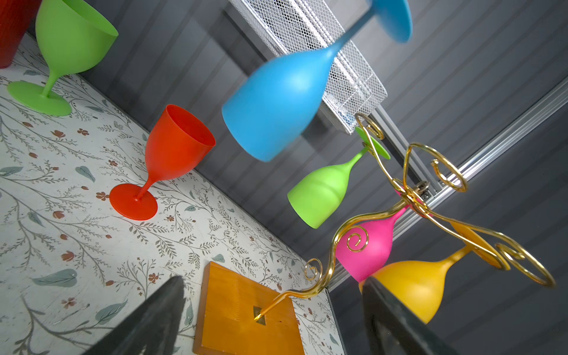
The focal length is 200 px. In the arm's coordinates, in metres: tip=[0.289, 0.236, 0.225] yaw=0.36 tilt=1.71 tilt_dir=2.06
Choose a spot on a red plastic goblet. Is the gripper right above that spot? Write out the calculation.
Red plastic goblet: pixel (180, 142)
Where the gripper would land: below the picture
Error right in the picture ≈ -0.115 m
Error up in the picture ≈ 0.196 m
Picture right, in the arm's axes = (cos(yaw), sin(yaw)) = (cos(0.36), sin(0.36)) = (0.936, 0.352)
Picture up, in the arm's axes = (-sin(yaw), cos(yaw)) = (-0.352, 0.936)
Move = error right * picture right + error up * picture up = -0.115 * (0.936, 0.352) + 0.196 * (-0.352, 0.936) = (-0.177, 0.143) m
New position = tip + move = (0.289, 0.236) + (-0.177, 0.143) = (0.112, 0.379) m
Distance to move = sqrt((-0.177)^2 + 0.143^2) = 0.228 m
Lined up (within 0.02 m)? 0.228 >= 0.02, so no
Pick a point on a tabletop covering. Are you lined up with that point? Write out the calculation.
Tabletop covering: pixel (85, 261)
Where the gripper would land: below the picture
Error right in the picture ≈ -0.104 m
Error up in the picture ≈ 0.124 m
Picture right, in the arm's axes = (cos(yaw), sin(yaw)) = (cos(0.36), sin(0.36)) = (0.936, 0.352)
Picture up, in the arm's axes = (-sin(yaw), cos(yaw)) = (-0.352, 0.936)
Move = error right * picture right + error up * picture up = -0.104 * (0.936, 0.352) + 0.124 * (-0.352, 0.936) = (-0.141, 0.079) m
New position = tip + move = (0.289, 0.236) + (-0.141, 0.079) = (0.148, 0.315) m
Distance to move = sqrt((-0.141)^2 + 0.079^2) = 0.162 m
Lined up (within 0.02 m)? 0.162 >= 0.02, so no
